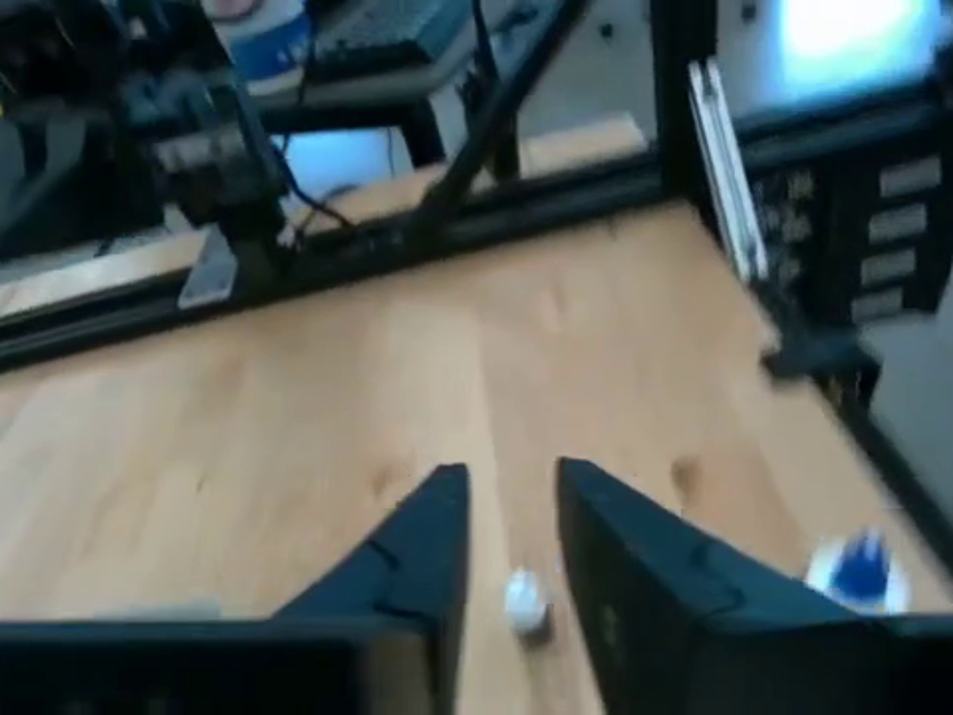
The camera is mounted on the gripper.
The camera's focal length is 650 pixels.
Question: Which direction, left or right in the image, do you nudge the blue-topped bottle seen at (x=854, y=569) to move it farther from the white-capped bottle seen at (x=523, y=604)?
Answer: Right

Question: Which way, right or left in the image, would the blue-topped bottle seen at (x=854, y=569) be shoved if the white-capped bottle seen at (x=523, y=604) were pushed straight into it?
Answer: Right

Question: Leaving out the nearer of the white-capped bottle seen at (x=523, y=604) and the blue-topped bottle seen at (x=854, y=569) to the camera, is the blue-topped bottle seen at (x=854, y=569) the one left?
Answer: No

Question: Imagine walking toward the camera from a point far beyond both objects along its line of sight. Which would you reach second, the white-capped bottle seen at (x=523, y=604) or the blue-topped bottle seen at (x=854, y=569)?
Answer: The blue-topped bottle

